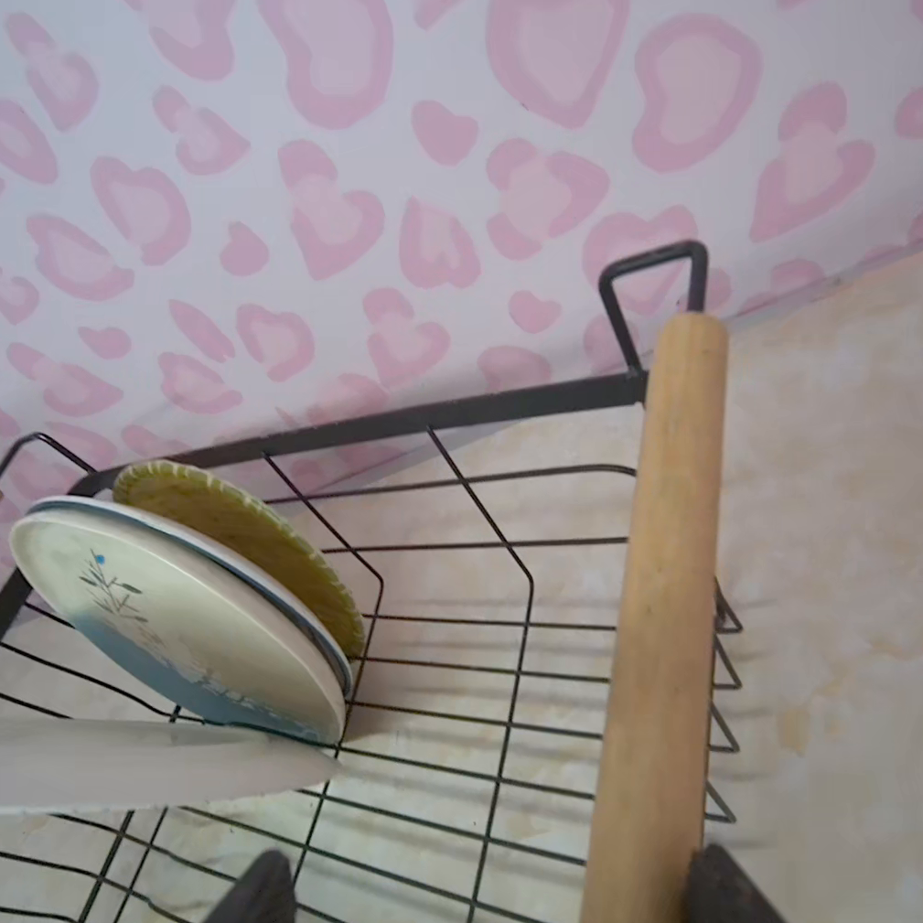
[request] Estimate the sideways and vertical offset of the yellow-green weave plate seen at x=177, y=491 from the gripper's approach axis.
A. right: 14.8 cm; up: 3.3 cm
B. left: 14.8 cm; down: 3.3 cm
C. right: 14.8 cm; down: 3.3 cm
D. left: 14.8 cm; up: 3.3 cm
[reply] B
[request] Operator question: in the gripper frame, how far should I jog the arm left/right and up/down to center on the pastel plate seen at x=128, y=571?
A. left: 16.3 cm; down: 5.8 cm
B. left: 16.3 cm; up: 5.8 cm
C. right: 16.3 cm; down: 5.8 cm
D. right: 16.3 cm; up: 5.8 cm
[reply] A
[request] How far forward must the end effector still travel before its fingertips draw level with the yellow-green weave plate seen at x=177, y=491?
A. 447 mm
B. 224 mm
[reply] B
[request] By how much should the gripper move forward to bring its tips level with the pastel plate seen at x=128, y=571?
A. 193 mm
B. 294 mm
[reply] A
